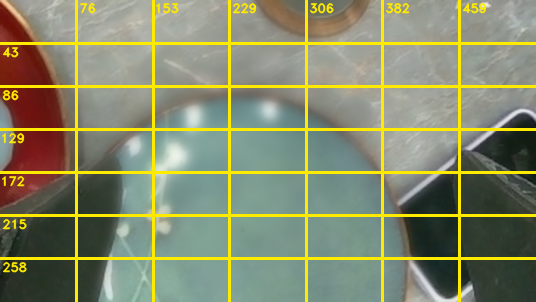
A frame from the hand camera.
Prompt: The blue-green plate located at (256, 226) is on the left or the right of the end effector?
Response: Left.

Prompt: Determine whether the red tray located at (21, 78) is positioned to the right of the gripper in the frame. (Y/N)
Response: N.

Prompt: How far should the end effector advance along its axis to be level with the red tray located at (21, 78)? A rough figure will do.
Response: Approx. 17 cm.

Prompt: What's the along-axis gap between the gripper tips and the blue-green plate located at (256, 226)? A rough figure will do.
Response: Approx. 9 cm.

